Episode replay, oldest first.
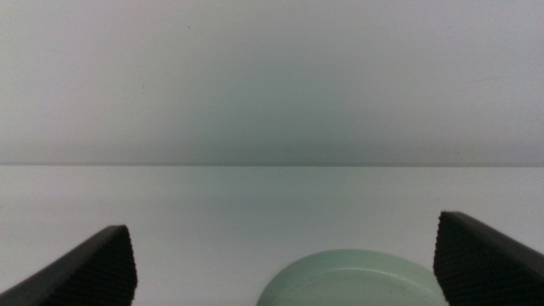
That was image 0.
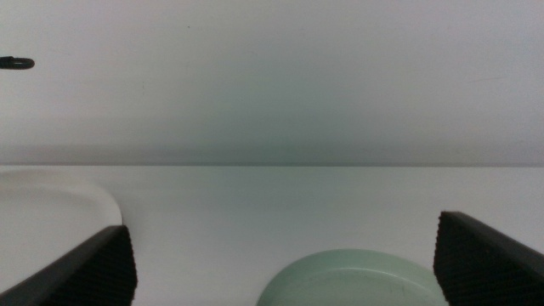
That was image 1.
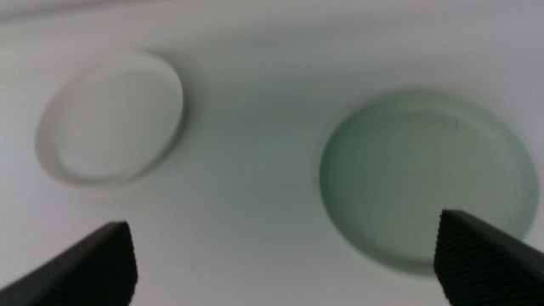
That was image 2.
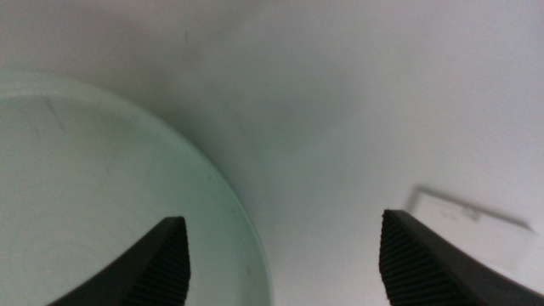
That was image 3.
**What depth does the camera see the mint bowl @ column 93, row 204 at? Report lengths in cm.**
18.1 cm

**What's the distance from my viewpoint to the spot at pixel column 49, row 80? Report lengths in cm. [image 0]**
61.0 cm

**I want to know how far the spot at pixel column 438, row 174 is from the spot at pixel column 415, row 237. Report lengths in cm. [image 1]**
18.4 cm

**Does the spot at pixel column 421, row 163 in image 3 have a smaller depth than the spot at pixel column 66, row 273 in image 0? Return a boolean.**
False

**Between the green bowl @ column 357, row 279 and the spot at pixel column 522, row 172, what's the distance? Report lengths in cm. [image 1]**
38.0 cm

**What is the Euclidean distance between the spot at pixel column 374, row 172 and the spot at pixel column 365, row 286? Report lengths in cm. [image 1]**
24.5 cm

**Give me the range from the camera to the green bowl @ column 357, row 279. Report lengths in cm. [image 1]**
39.4 cm

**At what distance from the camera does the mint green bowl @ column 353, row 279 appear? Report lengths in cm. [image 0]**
39.3 cm

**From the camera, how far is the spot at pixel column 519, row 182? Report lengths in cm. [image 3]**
16.1 cm

